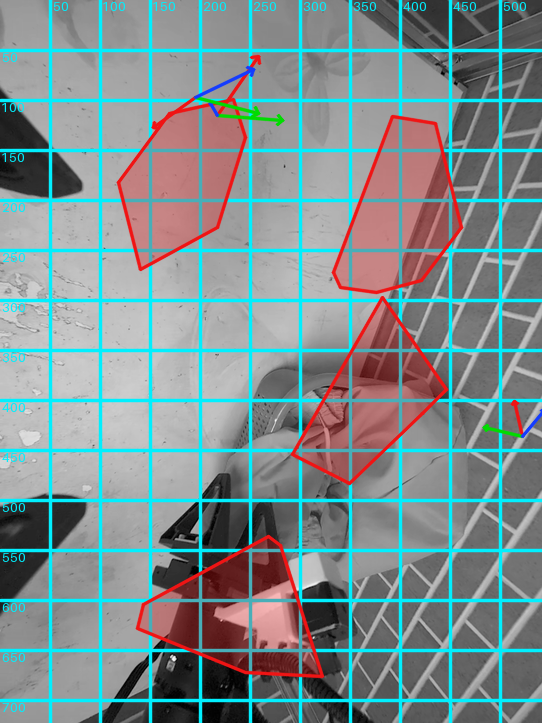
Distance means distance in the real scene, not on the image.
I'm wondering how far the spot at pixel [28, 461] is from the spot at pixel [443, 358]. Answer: 20.6 inches
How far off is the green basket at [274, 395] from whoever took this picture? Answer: 15.7 inches
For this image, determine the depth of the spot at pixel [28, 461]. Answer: 13.0 inches
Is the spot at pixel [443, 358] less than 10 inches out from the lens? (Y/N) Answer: N
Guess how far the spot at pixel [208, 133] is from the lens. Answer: 11.3 inches
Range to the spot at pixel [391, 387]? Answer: 15.1 inches
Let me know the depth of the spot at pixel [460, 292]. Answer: 17.6 inches
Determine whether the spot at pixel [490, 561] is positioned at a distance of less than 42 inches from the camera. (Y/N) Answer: Y
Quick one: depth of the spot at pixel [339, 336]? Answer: 19.7 inches
